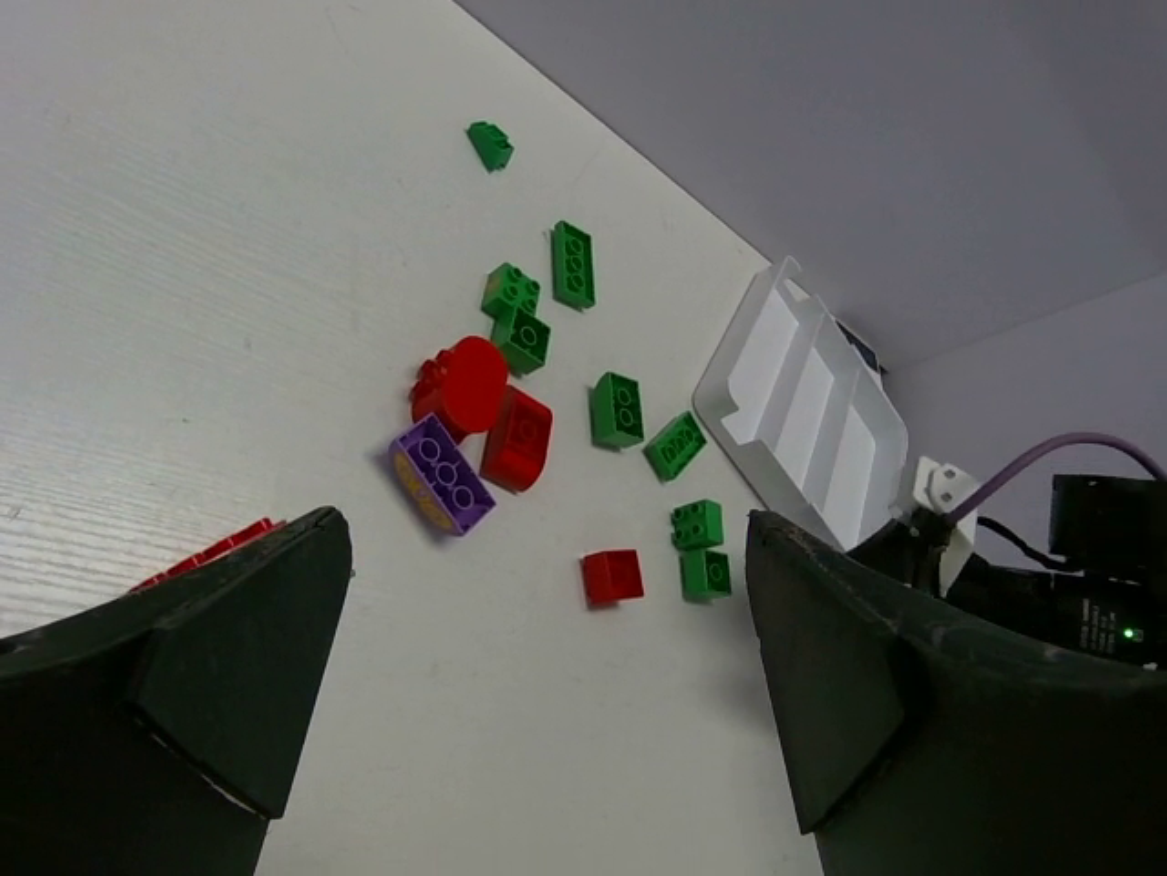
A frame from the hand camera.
Operator: In a frame centered on the green brick at [617, 424] with image x pointing right, is the x coordinate of the purple brick at [427, 464] negative or positive?
Robot: negative
Operator: From the camera's view, which side of the purple brick at [427, 464] faces away from the green brick at [617, 424], left or right, so a sideways reach there won't hit the green brick at [617, 424]?
Robot: left
